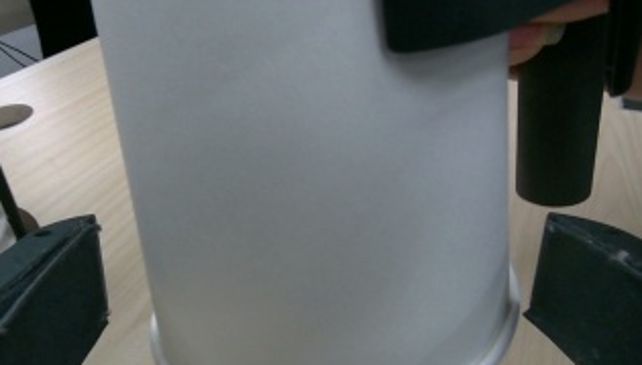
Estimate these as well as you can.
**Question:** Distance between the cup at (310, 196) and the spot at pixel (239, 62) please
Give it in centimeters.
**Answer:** 2.0 centimeters

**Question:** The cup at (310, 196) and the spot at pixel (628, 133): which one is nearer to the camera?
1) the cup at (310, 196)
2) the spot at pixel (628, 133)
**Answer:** 1

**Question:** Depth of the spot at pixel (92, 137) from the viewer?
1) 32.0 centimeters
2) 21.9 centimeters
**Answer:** 1

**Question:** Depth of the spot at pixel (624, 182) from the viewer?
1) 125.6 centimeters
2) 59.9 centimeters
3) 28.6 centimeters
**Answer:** 3

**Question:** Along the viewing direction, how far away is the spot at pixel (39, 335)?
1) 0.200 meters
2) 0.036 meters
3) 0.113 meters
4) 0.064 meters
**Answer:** 4

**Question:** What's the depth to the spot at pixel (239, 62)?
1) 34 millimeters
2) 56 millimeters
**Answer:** 2

